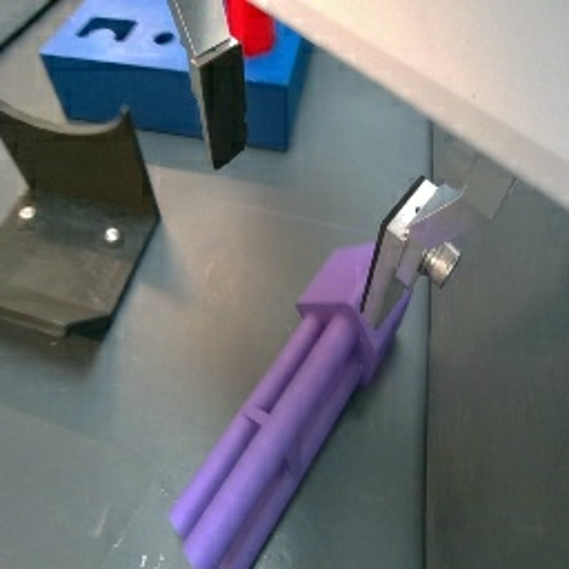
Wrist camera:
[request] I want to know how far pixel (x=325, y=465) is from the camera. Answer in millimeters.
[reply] Roughly 191 mm.
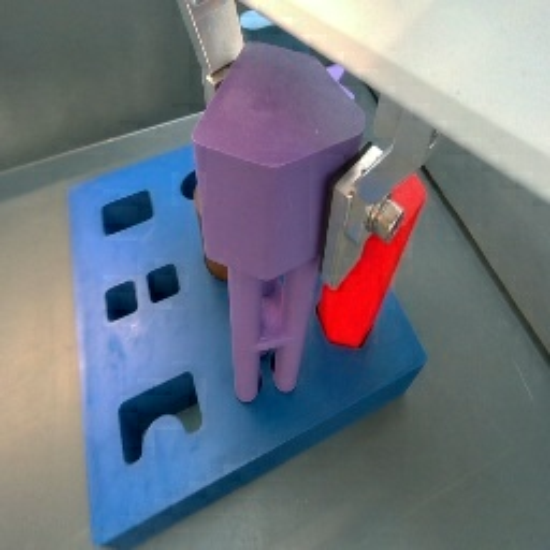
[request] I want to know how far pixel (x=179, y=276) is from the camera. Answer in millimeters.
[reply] Roughly 264 mm.
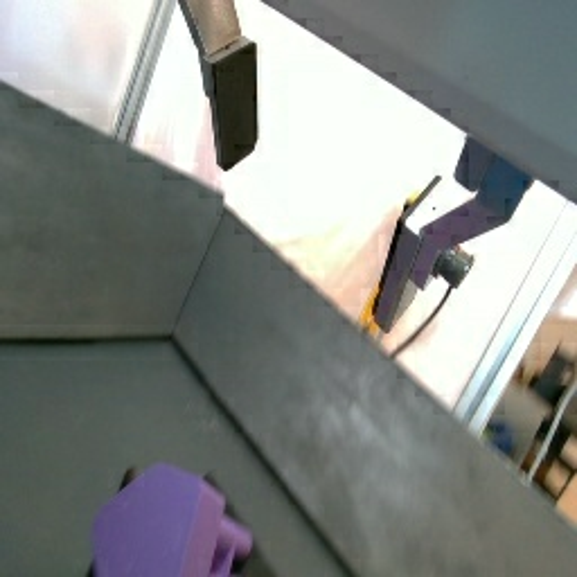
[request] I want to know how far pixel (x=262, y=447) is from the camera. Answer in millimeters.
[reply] Roughly 440 mm.
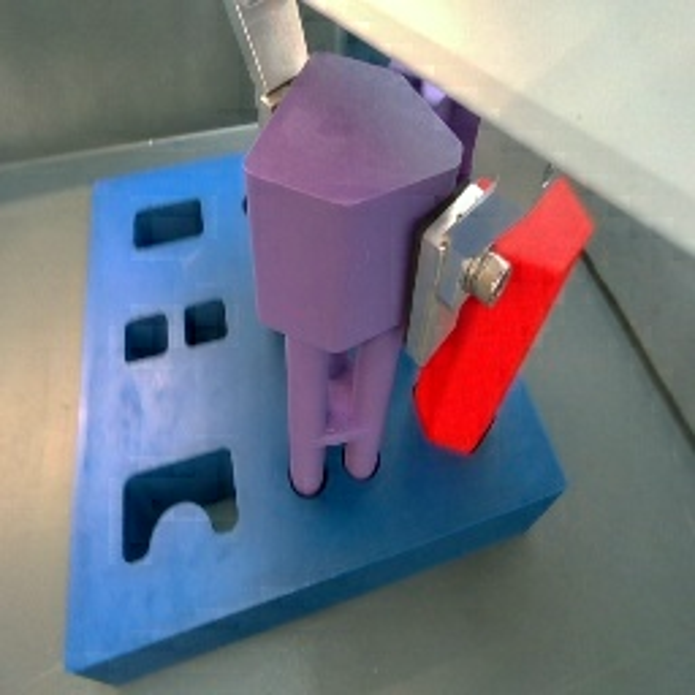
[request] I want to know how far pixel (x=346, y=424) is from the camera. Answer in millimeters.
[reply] Roughly 182 mm.
